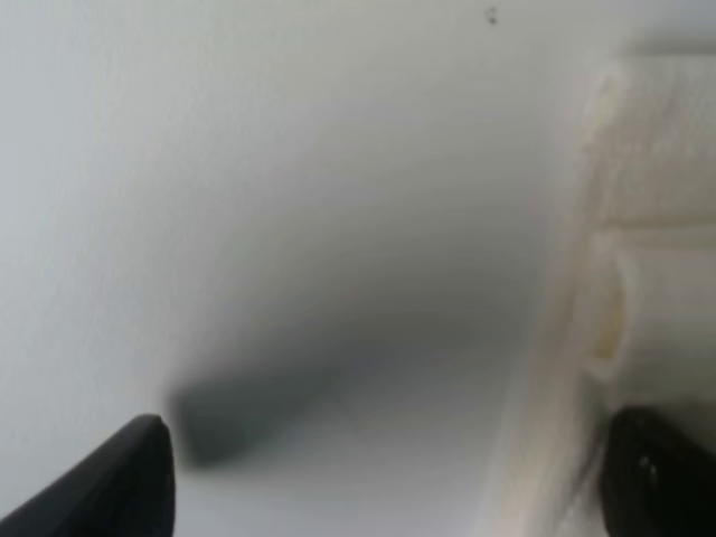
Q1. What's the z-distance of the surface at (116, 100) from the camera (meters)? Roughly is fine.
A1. 0.10 m.

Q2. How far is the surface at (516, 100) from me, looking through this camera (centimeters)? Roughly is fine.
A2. 10 cm.

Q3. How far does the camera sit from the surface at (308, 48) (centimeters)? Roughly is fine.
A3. 10 cm.

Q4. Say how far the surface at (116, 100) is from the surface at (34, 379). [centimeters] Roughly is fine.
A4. 5 cm.

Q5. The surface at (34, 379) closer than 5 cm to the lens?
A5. No.

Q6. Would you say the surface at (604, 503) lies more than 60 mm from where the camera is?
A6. Yes.

